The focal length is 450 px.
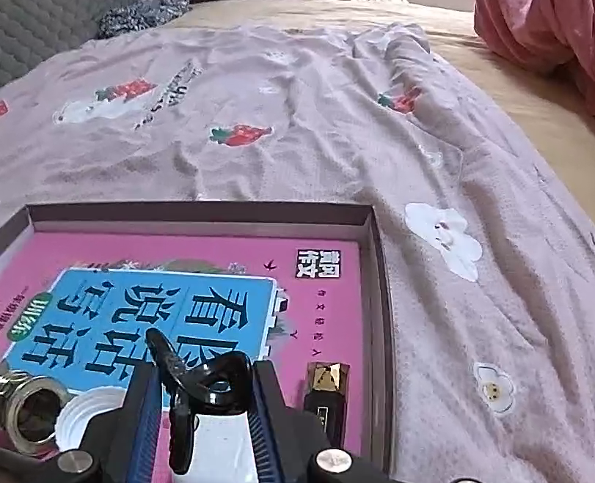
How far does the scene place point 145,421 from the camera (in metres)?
0.091

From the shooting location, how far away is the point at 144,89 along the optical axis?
665 millimetres

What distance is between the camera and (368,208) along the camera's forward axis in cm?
33.2

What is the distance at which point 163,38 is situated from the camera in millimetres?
922

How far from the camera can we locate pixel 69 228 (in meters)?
0.359

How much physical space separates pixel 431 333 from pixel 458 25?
124.5 centimetres

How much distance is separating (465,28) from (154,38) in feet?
2.861

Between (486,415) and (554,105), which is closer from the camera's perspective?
(486,415)

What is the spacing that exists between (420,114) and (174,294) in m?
0.404

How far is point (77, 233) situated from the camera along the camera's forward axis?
361 millimetres

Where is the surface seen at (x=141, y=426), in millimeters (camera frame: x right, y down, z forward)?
(-33, 40, 87)

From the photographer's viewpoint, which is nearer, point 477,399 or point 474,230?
point 477,399

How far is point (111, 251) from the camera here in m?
0.340

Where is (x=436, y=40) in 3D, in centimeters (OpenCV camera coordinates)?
(36.1, -48.8, 100.0)

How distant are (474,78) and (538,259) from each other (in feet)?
1.821

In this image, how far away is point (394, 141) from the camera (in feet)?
1.662

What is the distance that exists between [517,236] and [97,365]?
320 mm

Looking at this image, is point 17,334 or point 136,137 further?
point 136,137

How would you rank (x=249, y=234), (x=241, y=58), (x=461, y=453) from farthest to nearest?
(x=241, y=58), (x=249, y=234), (x=461, y=453)

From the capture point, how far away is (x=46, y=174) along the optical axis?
45.7 cm

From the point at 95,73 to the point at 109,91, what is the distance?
12.7 cm

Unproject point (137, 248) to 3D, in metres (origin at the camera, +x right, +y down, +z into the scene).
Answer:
(-0.127, 0.005, 0.343)

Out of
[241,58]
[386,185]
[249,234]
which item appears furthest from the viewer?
[241,58]
